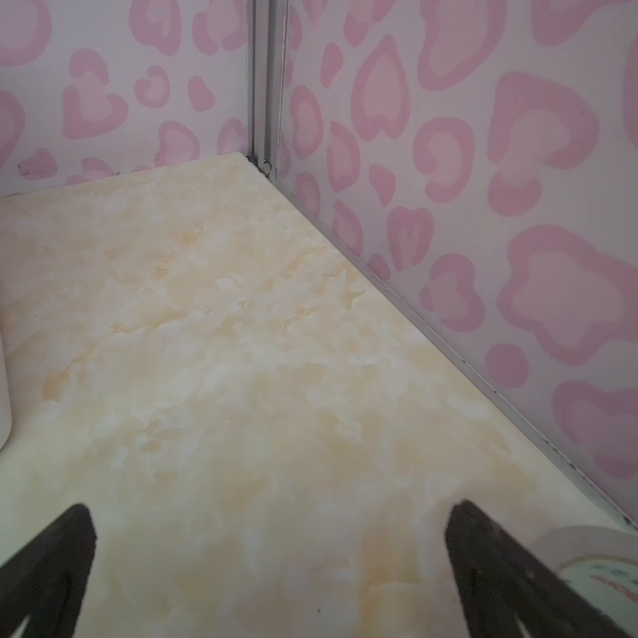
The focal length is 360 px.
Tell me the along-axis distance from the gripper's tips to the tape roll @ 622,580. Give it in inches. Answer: 0.6 in
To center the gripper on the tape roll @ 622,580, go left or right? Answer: right
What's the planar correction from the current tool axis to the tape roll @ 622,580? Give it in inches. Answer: 5.4 in to the right; 2.2 in down
